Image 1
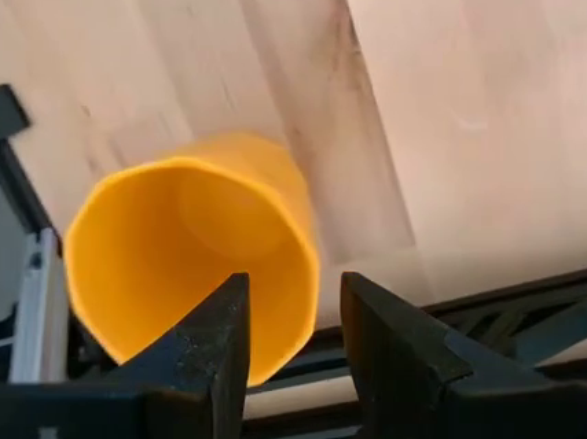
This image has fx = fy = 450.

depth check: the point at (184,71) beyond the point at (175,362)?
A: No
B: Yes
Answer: B
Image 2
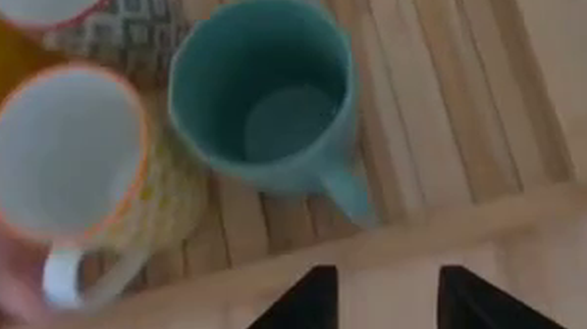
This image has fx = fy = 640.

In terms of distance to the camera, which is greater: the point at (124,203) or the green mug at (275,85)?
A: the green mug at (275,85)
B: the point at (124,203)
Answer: A
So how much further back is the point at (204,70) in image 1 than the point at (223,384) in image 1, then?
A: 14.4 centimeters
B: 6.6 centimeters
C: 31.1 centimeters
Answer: A
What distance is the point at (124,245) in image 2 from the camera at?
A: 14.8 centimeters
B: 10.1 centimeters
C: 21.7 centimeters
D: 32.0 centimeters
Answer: D
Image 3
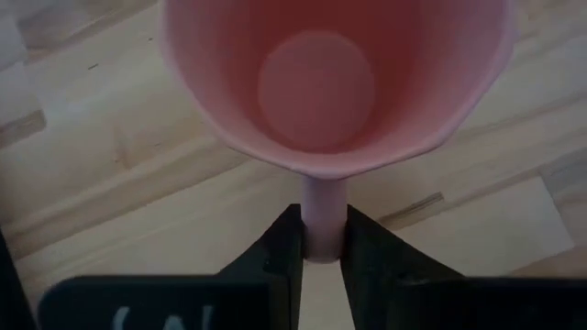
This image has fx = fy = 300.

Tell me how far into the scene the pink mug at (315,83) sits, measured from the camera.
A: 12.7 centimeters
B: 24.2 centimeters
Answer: A
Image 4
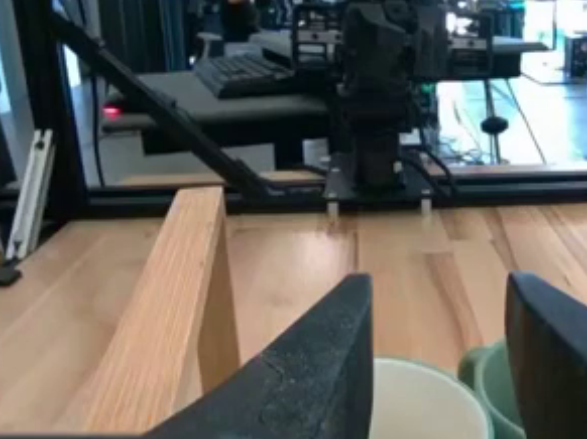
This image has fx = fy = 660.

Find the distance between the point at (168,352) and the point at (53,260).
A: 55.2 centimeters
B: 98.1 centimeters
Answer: A
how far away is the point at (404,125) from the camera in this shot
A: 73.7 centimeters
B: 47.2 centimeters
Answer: A
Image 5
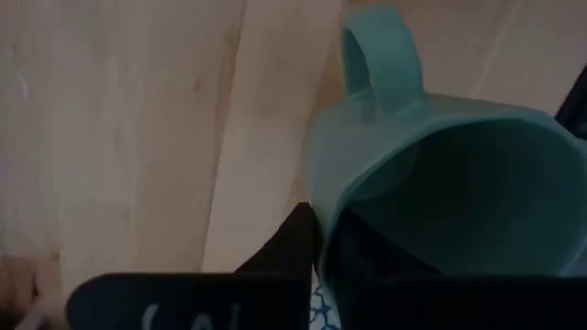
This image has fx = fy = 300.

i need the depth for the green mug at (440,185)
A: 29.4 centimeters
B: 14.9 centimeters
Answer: B
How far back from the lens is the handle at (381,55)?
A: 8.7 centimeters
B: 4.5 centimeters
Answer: A
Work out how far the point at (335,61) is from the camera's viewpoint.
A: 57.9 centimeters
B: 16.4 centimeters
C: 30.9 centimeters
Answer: B
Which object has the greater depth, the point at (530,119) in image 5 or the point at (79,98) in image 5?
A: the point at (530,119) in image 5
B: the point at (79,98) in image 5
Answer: B
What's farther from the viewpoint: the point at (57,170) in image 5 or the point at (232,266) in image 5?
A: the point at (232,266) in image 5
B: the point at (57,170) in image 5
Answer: A
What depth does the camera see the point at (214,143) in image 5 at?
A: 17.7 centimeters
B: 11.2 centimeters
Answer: A
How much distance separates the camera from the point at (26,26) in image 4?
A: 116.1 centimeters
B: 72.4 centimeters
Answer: B
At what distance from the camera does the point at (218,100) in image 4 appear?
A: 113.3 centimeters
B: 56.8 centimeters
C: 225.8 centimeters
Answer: A
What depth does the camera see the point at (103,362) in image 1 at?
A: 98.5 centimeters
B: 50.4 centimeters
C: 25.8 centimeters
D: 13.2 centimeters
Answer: C
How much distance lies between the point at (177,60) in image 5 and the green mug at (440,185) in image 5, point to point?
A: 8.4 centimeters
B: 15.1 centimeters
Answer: B
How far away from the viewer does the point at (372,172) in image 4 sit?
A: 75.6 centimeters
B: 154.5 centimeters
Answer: A
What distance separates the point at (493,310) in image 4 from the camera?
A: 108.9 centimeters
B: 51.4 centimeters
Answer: B
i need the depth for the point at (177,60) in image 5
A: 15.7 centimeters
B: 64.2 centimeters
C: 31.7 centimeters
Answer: A
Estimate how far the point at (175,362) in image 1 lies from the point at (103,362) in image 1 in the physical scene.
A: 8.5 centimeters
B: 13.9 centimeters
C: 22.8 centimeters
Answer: C
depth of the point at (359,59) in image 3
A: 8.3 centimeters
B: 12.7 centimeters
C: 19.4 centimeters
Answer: B
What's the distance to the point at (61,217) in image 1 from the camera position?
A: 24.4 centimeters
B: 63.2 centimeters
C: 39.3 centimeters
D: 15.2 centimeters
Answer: A
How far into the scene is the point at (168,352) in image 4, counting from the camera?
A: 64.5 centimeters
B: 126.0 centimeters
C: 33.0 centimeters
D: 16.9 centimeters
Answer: D
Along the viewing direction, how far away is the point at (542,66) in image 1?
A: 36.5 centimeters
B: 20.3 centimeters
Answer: B
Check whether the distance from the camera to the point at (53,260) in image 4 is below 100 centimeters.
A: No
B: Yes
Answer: B
